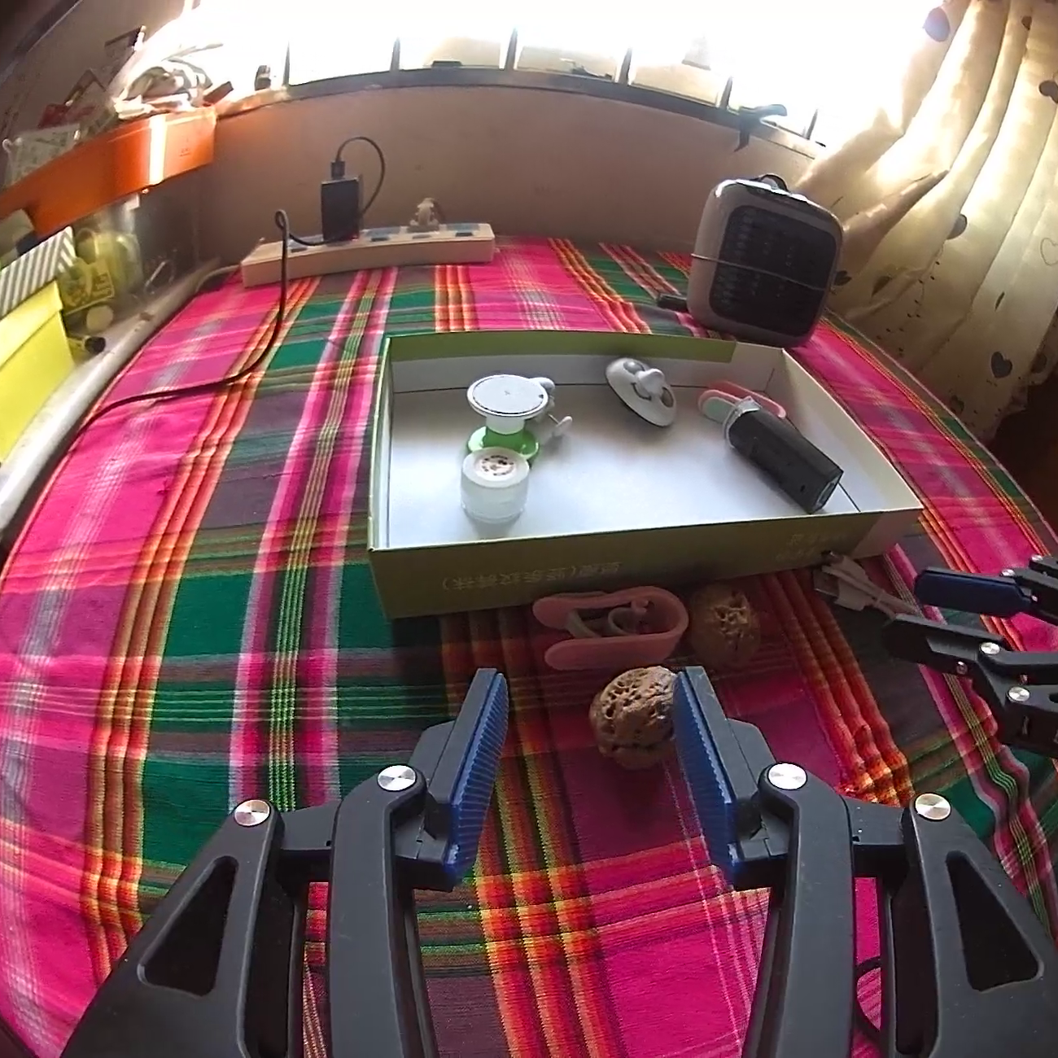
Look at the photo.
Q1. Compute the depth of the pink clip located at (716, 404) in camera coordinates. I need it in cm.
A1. 26.8 cm

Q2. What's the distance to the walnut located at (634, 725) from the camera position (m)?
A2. 0.128 m

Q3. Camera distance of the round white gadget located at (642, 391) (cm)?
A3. 24.6 cm

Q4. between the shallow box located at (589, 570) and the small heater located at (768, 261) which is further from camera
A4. the small heater

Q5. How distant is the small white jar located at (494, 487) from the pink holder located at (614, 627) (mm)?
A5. 68 mm

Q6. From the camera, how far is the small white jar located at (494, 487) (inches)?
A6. 7.2 in

